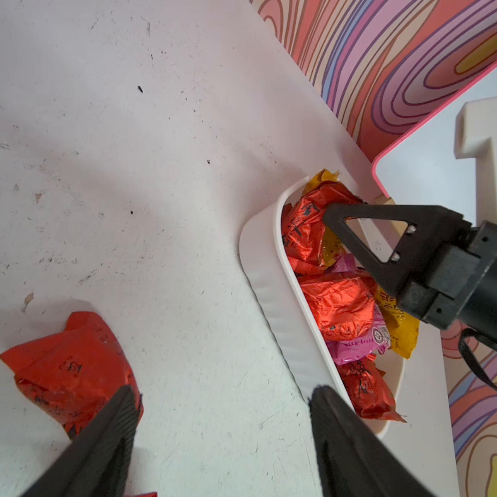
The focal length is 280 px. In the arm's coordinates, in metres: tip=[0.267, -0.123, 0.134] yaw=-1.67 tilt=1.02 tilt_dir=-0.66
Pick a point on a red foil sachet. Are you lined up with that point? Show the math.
Red foil sachet: pixel (339, 295)
Going straight down, the gripper lands at: (125, 381)
Gap right in the image: about 0.191 m
Gap up in the image: about 0.060 m
Image right, in the arm's axes = (cos(yaw), sin(yaw)) = (cos(-1.67), sin(-1.67)) = (-0.099, -0.995)
Image up, in the arm's axes = (-sin(yaw), cos(yaw)) = (0.995, -0.099)
Move = gap right * image right + gap up * image up = 0.191 * (-0.099, -0.995) + 0.060 * (0.995, -0.099) = (0.041, -0.196) m
New position = tip + move = (0.267, -0.123) + (0.041, -0.196) = (0.308, -0.319) m
Length of the move = sqrt(0.041^2 + (-0.196)^2) = 0.200 m
Lined up (within 0.02 m)? 0.200 >= 0.02, so no
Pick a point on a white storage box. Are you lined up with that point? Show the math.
White storage box: pixel (261, 252)
Going straight down, the gripper lands at: (125, 381)
Gap right in the image: about 0.120 m
Gap up in the image: about 0.095 m
Image right, in the arm's axes = (cos(yaw), sin(yaw)) = (cos(-1.67), sin(-1.67)) = (-0.099, -0.995)
Image up, in the arm's axes = (-sin(yaw), cos(yaw)) = (0.995, -0.099)
Move = gap right * image right + gap up * image up = 0.120 * (-0.099, -0.995) + 0.095 * (0.995, -0.099) = (0.083, -0.129) m
New position = tip + move = (0.267, -0.123) + (0.083, -0.129) = (0.350, -0.252) m
Length of the move = sqrt(0.083^2 + (-0.129)^2) = 0.153 m
Lined up (within 0.02 m)? 0.153 >= 0.02, so no
